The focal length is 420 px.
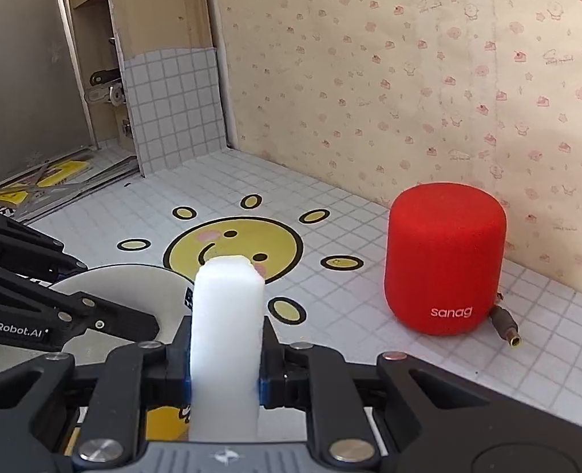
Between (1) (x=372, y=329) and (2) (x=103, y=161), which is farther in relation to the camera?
(2) (x=103, y=161)

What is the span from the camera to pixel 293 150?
20.09 inches

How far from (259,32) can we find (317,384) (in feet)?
1.514

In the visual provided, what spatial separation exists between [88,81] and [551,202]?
68.2cm

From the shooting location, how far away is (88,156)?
2.066 feet

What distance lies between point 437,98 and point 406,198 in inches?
4.69

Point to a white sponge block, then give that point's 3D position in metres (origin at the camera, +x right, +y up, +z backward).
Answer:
[228,321], at (-0.014, -0.020, -0.098)

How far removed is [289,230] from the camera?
396 mm

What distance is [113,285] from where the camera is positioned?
233mm

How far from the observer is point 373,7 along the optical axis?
33.0cm

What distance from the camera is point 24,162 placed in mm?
590

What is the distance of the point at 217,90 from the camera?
56.2 cm

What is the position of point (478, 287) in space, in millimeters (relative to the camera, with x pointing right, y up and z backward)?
(114, -31, -239)

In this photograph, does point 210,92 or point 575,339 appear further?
point 210,92

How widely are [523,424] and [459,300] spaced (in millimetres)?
190

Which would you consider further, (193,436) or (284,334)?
(284,334)

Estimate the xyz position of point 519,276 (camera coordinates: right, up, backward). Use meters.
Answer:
(0.187, -0.033, -0.311)

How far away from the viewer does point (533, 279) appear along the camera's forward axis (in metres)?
0.305
